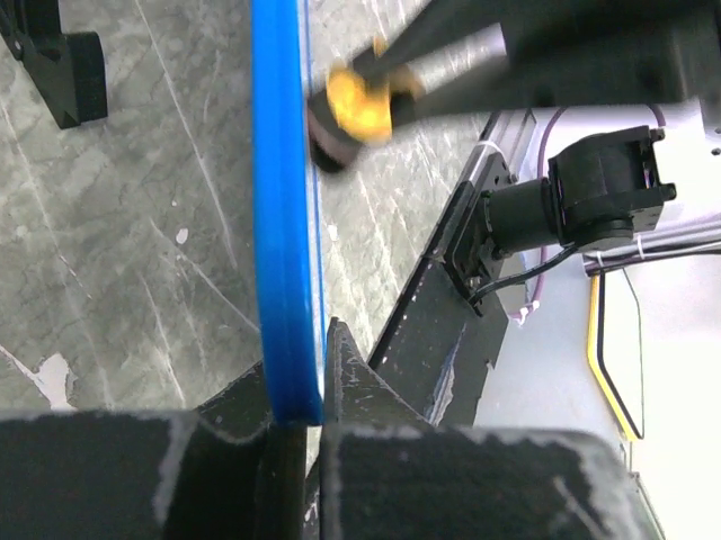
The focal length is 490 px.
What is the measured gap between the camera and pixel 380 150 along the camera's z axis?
36.8 centimetres

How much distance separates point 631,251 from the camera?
2.380 feet

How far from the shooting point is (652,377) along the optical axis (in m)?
0.955

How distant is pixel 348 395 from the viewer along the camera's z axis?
8.7cm

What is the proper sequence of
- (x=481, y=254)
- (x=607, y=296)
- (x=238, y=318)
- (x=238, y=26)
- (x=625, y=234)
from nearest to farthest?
(x=238, y=318) < (x=238, y=26) < (x=625, y=234) < (x=481, y=254) < (x=607, y=296)

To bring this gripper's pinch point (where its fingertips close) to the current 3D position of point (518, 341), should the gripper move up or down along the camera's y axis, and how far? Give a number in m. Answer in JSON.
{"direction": "down", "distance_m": 0.054}

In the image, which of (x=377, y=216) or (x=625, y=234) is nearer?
(x=377, y=216)

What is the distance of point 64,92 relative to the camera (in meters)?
0.173

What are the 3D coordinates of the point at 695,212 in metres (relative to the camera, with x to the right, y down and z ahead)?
(0.256, -0.044, 0.378)

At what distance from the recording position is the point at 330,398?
8.6 cm

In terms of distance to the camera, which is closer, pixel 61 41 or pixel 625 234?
pixel 61 41

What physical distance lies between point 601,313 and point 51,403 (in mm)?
743

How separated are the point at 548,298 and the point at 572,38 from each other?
498mm

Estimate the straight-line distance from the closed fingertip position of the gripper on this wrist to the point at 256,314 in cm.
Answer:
10.6

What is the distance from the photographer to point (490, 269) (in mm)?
441

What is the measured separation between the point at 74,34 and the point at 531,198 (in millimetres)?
366

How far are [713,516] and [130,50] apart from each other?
1229mm

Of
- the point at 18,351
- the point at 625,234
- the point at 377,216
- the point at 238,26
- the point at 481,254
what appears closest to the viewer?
the point at 18,351

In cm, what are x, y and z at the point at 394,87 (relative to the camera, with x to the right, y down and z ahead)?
(1.2, -6.6, 17.7)

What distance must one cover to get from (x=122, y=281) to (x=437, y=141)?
12.79 inches

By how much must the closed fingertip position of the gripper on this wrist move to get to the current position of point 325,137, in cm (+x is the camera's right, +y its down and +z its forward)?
(-0.2, -6.6, 2.8)

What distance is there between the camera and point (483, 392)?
1.365ft

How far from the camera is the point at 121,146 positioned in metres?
0.206

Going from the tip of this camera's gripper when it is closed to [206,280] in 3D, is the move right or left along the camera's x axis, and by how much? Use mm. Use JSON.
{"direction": "left", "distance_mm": 61}

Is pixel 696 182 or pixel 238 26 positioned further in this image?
pixel 696 182

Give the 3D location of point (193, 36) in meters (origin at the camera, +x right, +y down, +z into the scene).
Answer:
(-0.087, -0.121, 0.248)

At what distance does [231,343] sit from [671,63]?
0.646ft
